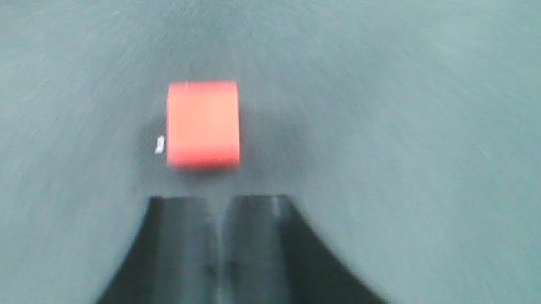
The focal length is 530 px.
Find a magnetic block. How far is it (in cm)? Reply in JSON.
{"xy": [203, 139], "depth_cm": 26.2}
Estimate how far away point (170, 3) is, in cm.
32.4
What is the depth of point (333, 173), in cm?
28.8
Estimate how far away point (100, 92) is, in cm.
30.7
